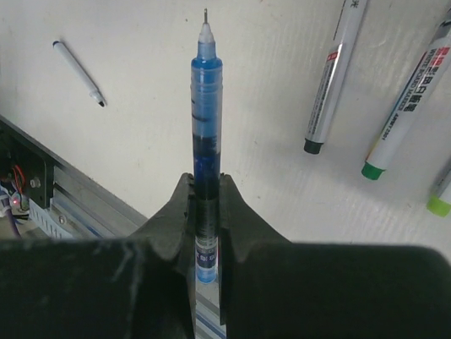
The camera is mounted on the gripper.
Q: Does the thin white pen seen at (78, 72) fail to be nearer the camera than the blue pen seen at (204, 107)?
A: Yes.
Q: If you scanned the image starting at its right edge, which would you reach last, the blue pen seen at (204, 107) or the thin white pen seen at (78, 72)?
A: The thin white pen.
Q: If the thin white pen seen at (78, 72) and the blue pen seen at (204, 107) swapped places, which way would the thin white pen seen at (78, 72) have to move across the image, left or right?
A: Right.
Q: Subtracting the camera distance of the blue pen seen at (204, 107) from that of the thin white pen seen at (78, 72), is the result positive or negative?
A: Positive.
